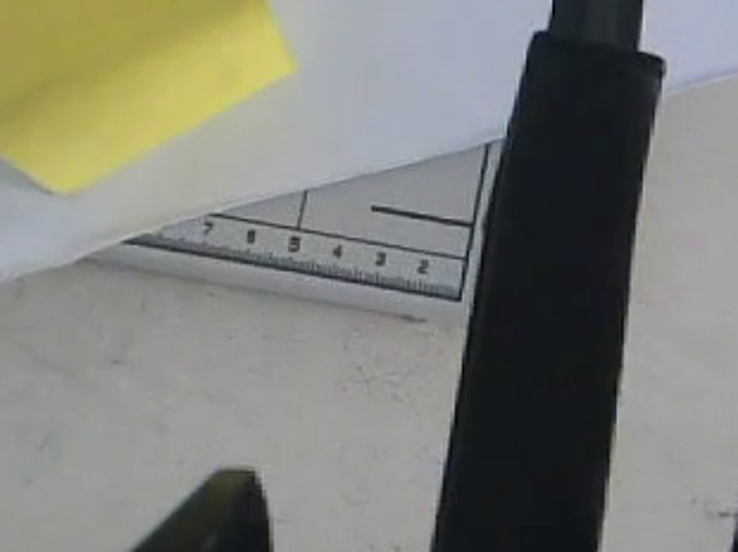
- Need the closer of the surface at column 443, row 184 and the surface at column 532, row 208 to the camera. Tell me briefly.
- Closer: the surface at column 532, row 208
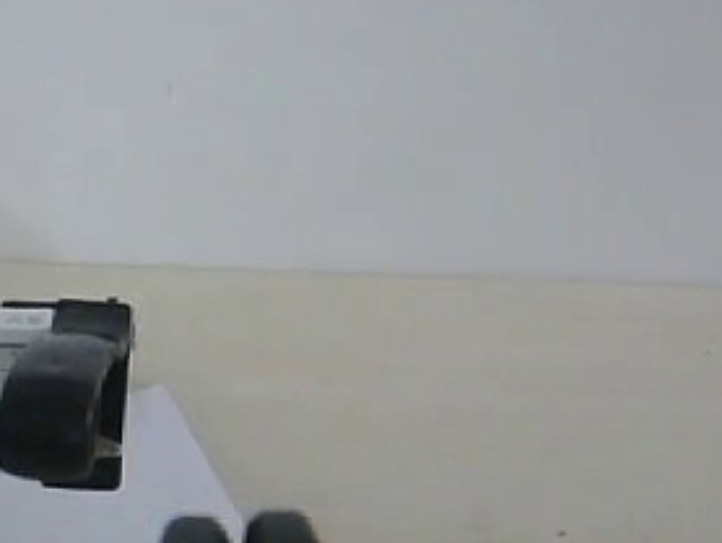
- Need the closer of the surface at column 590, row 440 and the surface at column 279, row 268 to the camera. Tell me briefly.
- Closer: the surface at column 590, row 440
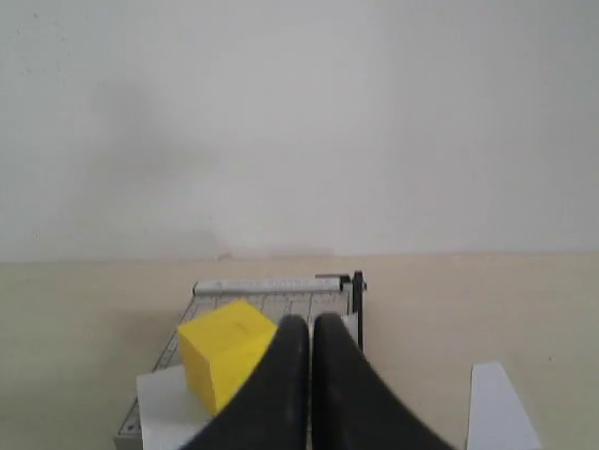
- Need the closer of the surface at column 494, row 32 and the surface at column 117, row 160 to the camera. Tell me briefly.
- Closer: the surface at column 494, row 32
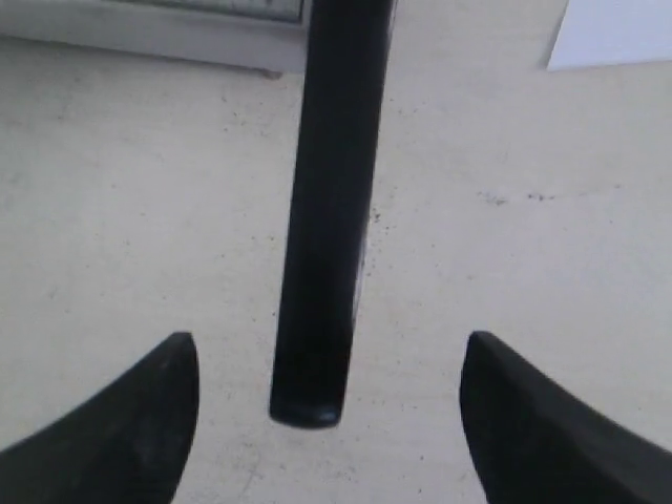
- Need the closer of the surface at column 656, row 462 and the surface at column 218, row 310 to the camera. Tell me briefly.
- Closer: the surface at column 656, row 462
